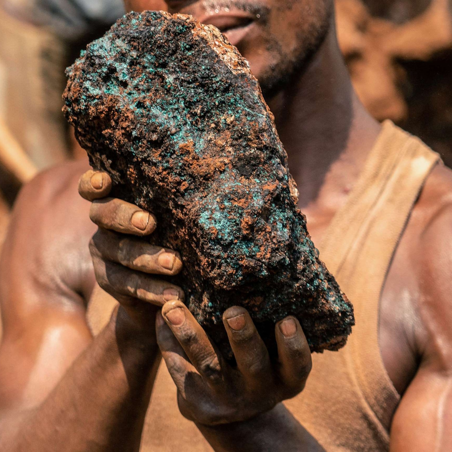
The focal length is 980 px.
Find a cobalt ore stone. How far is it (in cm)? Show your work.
Location: (205, 171)
Opposite edges: (113, 28), (319, 350)
Apparent span = √((319 - 113)² + (350 - 28)²) = 382 px
True span ≈ 23.5 cm
Distance = focal length · true span / apparent span = 980 · 23.5 / 382 = 60.3 cm
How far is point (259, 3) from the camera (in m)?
0.739
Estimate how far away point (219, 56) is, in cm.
60.2
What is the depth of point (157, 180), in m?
0.598
